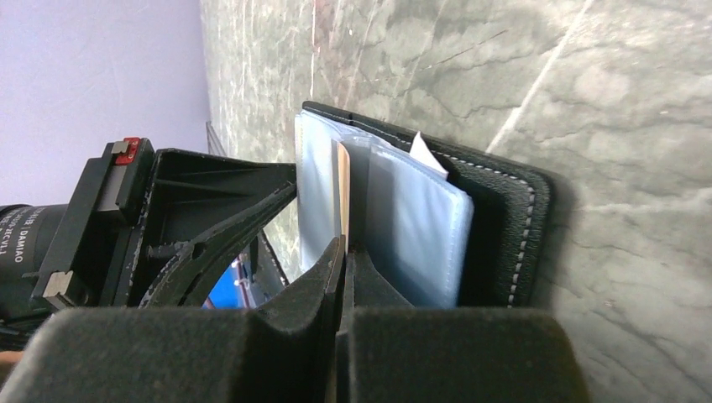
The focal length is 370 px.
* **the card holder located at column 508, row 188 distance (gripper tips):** 7.6 cm
